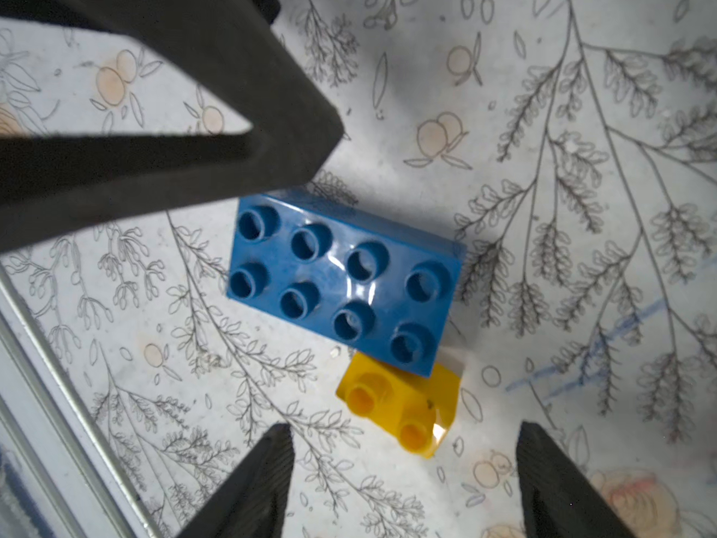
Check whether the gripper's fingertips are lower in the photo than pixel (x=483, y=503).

no

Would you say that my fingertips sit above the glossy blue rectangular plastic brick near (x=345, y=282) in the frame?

no

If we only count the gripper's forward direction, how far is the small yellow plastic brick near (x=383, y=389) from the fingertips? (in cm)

1.0 centimetres

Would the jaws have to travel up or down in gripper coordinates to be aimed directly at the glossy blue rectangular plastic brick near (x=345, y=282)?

up

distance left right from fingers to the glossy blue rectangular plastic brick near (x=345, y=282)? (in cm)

1.6 centimetres to the left

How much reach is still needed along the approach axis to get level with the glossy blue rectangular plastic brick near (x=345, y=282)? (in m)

0.020 metres

